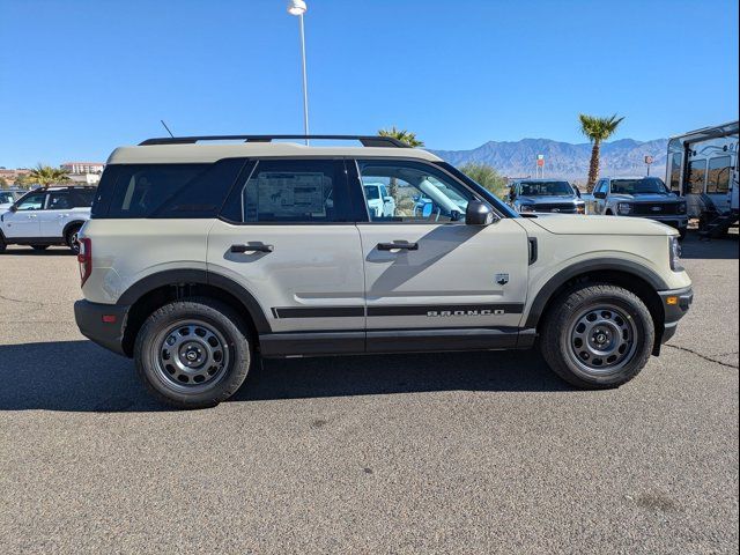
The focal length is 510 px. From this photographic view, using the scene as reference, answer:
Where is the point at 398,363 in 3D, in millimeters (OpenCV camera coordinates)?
(266, 808, 4762)

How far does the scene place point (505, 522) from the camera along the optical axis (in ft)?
8.07

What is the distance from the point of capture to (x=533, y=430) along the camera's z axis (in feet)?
11.1

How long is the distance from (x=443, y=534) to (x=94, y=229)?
10.1 feet

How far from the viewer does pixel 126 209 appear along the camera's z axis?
376 cm

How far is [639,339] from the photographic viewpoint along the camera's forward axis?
13.0 ft

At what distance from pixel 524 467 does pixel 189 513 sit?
6.08ft

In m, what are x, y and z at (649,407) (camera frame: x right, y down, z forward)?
(2.03, 0.94, 3.69)

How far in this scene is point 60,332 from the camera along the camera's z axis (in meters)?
6.04

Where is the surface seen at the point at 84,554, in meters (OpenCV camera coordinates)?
(-1.29, 1.25, 2.30)

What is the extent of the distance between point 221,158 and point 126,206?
778mm

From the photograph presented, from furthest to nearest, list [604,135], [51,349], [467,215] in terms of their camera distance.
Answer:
[604,135] > [51,349] > [467,215]

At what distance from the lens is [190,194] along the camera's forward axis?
149 inches

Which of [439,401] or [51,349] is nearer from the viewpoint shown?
[439,401]

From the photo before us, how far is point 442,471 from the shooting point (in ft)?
9.60

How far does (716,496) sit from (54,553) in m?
3.22

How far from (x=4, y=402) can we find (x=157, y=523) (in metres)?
2.37

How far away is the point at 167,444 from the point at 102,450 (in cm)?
39

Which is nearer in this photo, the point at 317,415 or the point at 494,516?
the point at 494,516

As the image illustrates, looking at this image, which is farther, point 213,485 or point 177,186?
point 177,186

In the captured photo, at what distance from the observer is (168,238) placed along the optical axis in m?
3.66

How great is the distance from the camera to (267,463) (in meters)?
3.05

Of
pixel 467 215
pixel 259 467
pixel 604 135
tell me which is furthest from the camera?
pixel 604 135
